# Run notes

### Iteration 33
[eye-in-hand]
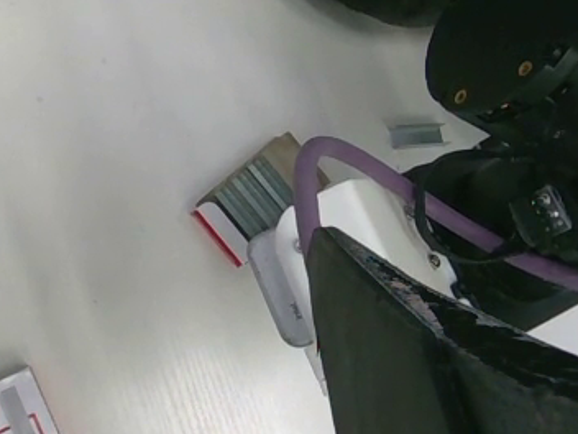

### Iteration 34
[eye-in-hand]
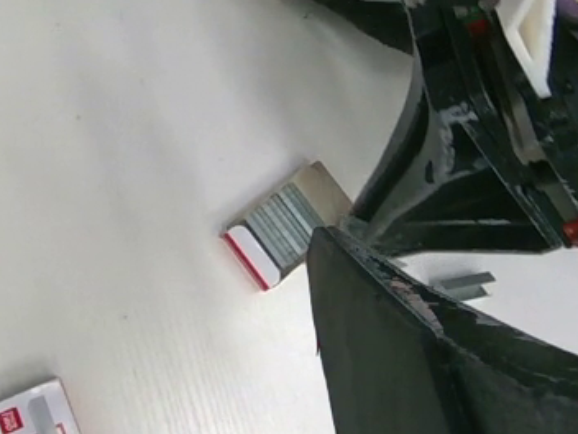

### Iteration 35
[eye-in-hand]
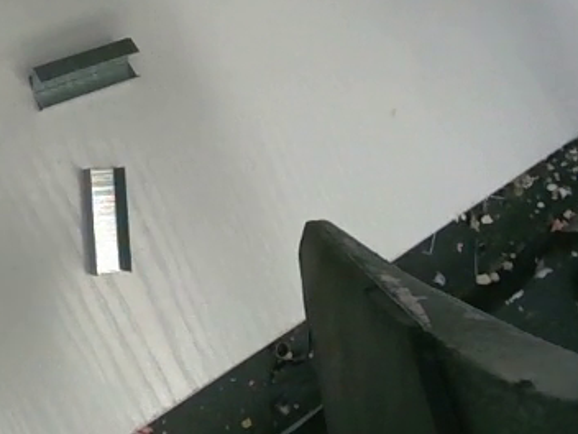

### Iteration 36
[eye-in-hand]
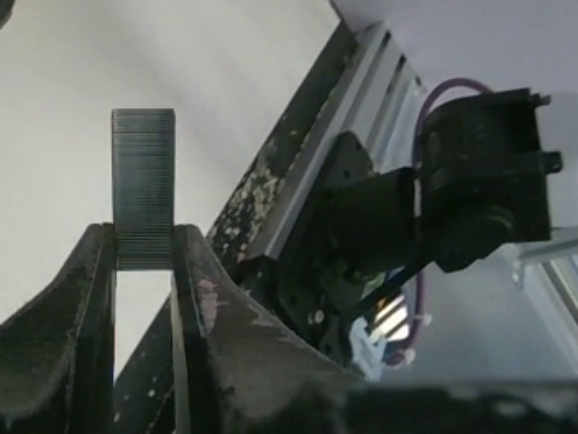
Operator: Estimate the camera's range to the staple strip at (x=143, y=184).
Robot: 0.139 m.
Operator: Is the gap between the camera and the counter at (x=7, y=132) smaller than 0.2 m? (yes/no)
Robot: No.
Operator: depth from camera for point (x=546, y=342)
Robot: 0.824 m.
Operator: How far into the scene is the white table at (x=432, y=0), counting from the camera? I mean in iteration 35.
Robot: 0.313 m.
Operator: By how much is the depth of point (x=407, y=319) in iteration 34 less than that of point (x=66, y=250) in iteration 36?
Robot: 0.218 m.
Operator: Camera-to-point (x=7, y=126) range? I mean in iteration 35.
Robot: 0.222 m.
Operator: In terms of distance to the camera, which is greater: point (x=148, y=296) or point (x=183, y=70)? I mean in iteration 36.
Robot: Point (x=183, y=70).
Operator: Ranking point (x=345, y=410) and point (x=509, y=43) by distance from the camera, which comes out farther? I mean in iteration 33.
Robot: Point (x=509, y=43).
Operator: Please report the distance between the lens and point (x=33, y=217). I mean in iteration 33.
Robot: 0.344 m.
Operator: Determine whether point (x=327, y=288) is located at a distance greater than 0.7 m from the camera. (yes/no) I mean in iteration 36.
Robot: No.
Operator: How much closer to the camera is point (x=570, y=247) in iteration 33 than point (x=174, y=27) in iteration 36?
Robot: 0.177 m.
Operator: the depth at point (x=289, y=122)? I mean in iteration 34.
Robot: 0.429 m.
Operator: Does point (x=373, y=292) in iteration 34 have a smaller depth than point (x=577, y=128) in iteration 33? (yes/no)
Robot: Yes.
